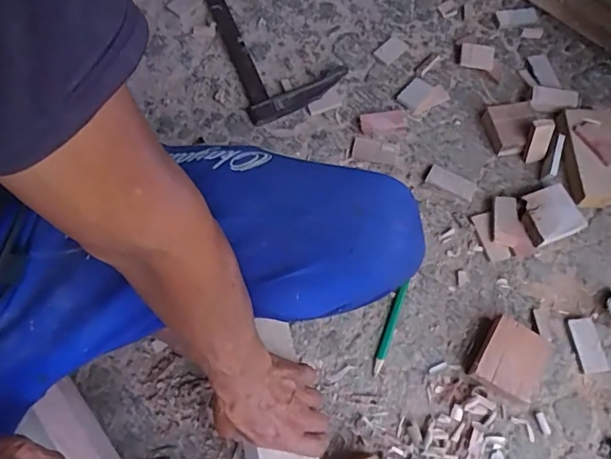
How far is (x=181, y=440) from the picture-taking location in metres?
0.620

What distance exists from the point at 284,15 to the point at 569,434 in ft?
2.524

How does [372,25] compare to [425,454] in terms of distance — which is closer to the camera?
[425,454]

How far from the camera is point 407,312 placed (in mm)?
686

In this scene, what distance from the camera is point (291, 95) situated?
0.807 metres

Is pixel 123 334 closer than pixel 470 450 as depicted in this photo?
Yes

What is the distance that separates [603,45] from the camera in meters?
0.855

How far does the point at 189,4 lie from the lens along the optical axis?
0.885 metres

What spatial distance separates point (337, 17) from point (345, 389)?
0.622m

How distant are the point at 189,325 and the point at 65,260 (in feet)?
0.441

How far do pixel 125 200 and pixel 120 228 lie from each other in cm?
1.6

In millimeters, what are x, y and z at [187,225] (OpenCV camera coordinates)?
(-71, -2, 306)

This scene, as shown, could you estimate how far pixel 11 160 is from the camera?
8.63 inches

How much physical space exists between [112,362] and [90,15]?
0.534 m

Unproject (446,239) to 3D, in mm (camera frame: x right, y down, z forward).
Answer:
(203, 14, 734)

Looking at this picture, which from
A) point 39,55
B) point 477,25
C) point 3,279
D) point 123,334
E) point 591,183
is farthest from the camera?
point 477,25

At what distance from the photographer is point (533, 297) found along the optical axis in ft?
2.310

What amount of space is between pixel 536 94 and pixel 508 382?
449mm

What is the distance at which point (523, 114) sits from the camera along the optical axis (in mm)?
779

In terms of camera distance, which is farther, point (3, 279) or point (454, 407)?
point (454, 407)

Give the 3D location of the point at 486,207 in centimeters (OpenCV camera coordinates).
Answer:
(26.6, -3.2, 74.9)

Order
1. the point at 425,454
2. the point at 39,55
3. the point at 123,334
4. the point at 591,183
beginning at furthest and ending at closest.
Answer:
the point at 591,183 → the point at 425,454 → the point at 123,334 → the point at 39,55

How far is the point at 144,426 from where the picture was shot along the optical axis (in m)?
0.627
